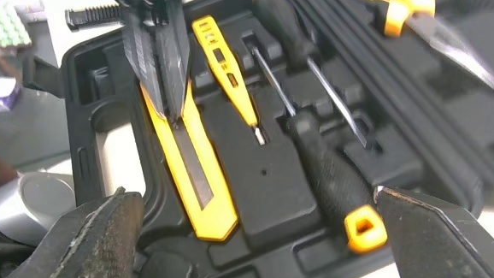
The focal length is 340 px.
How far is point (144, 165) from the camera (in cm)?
19.9
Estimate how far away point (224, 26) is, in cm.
25.9
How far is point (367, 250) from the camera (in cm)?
15.9
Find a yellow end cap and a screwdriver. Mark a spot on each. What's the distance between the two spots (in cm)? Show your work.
Yellow end cap: at (364, 227), depth ≈ 16.6 cm
Screwdriver: at (275, 13), depth ≈ 24.5 cm
Difference across the image ≈ 14.6 cm
Depth difference = 24.5 - 16.6 = 7.9 cm
Distance = √(difference across the image² + depth difference²) = √(14.6² + 7.9²) = 16.6 cm
